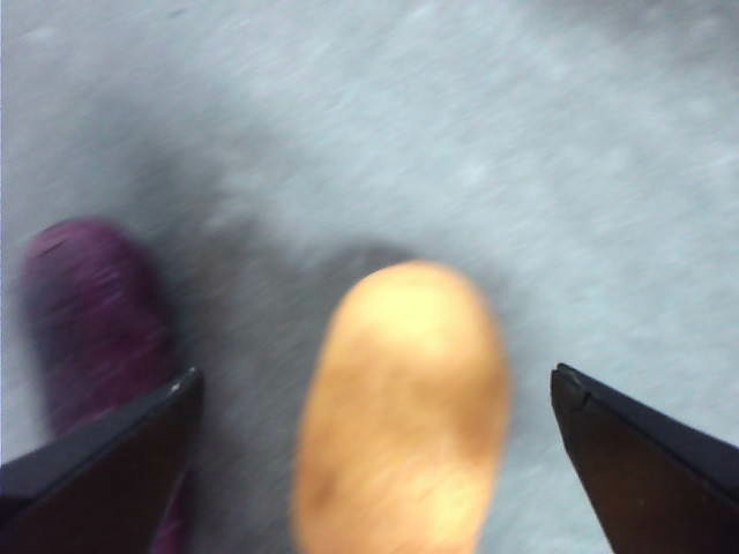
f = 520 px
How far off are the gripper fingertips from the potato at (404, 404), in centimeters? 1.3
